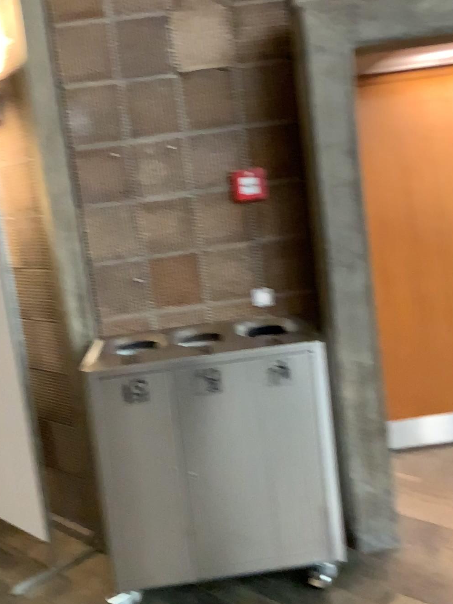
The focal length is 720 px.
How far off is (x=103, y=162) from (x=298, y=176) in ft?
2.81

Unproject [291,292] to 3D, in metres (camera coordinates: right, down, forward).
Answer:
(0.29, -0.04, 3.26)

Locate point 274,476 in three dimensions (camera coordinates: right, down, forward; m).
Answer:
(0.18, 0.67, 2.79)

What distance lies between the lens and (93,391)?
8.75 ft

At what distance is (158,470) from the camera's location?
2744 mm

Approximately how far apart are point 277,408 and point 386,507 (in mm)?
802

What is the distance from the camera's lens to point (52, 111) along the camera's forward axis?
3059mm

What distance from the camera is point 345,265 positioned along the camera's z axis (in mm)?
2916

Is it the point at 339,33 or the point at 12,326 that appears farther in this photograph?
the point at 12,326

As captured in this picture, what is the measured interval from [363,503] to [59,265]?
165 centimetres

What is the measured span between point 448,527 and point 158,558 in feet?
4.13

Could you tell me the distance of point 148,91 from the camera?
10.1ft

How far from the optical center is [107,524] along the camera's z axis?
276 cm

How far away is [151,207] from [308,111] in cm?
81

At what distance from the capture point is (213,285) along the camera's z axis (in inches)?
128

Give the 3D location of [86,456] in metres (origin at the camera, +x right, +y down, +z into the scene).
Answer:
(-0.61, 0.68, 3.19)

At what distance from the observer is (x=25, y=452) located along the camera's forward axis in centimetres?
325

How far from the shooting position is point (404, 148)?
3906 millimetres

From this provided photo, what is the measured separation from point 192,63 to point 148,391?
4.67ft
